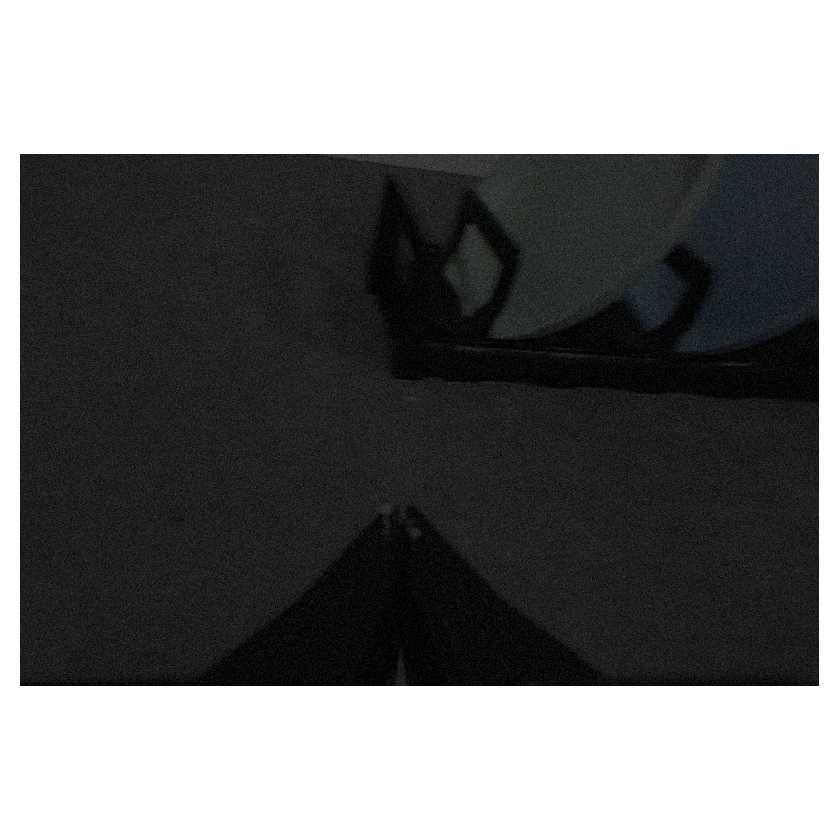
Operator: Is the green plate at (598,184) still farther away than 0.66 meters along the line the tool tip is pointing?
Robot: No
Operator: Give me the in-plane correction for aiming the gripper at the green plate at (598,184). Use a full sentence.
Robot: Centering the claw on the green plate at (598,184) means moving it 0.124 meters to the right and 0.018 meters up.
